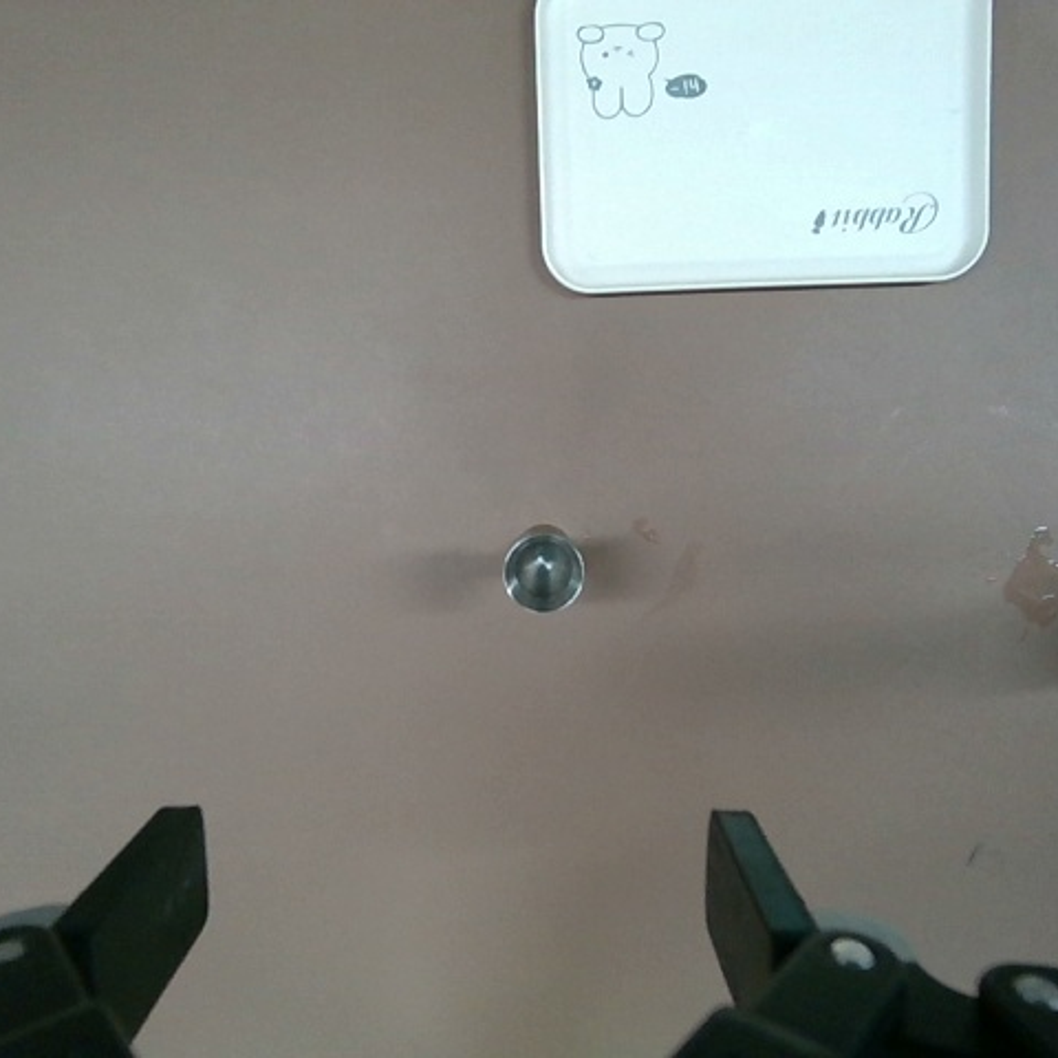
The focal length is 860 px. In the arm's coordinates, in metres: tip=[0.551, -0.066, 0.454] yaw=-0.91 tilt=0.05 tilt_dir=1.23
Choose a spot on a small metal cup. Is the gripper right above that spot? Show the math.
Small metal cup: at (543, 567)
Spot straight below the gripper: (512, 596)
Offset right in the image ~ 0.021 m
Offset up in the image ~ 0.020 m
Image right, in the arm's axes = (cos(yaw), sin(yaw)) = (cos(-0.91), sin(-0.91)) = (0.614, -0.790)
Image up, in the arm's axes = (-sin(yaw), cos(yaw)) = (0.790, 0.614)
Move = offset right * image right + offset up * image up = 0.021 * (0.614, -0.790) + 0.020 * (0.790, 0.614) = (0.029, -0.004) m
New position = tip + move = (0.551, -0.066) + (0.029, -0.004) = (0.580, -0.070) m
Distance to move = sqrt(0.029**2 + (-0.004)**2) = 0.029 m
Lined up (within 0.02 m)? 0.029 >= 0.02, so no
